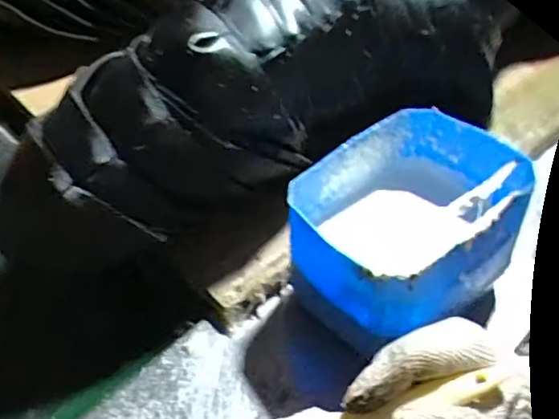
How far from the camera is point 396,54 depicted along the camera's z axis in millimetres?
573

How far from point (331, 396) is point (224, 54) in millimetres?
287

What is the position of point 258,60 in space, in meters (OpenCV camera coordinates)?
(-0.018, -0.124, 0.484)

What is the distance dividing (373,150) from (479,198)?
0.409 ft

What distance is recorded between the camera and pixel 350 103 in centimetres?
57.1

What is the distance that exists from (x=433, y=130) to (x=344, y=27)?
12.7cm

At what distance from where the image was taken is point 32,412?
1.574 feet

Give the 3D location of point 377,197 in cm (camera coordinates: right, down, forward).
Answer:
(9.3, -1.1, 55.3)

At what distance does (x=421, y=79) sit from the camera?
0.62 m

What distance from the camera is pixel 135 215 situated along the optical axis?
18.35 inches

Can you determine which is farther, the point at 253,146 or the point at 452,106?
the point at 452,106

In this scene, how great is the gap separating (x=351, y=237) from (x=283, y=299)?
0.09 m

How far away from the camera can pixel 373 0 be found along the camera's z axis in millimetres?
571

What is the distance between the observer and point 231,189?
510 mm

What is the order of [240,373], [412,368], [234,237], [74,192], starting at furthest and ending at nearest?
1. [234,237]
2. [240,373]
3. [74,192]
4. [412,368]

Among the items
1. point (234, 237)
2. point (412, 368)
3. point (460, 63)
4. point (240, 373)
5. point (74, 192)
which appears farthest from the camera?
point (460, 63)

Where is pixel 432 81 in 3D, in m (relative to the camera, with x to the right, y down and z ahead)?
(0.166, -0.139, 0.631)

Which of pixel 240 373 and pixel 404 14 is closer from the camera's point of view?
pixel 240 373

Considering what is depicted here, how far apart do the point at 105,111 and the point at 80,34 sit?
0.34 m

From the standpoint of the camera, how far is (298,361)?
1.610 feet

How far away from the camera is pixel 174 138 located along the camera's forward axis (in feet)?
1.49

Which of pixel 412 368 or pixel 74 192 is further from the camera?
pixel 74 192

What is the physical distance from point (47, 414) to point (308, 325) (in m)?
0.23
